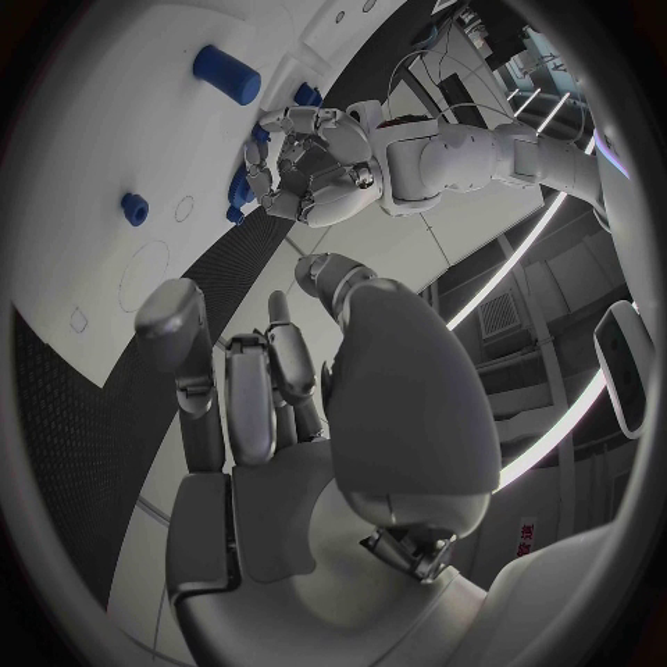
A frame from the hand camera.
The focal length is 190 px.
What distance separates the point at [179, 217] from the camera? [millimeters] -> 129 mm.
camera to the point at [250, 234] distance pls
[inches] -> 16.3 in.
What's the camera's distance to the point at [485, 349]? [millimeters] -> 2386 mm.
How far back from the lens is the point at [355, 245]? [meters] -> 1.524 m.
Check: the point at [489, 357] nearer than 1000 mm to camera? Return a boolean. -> False
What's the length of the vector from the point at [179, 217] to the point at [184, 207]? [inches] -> 0.3 in.
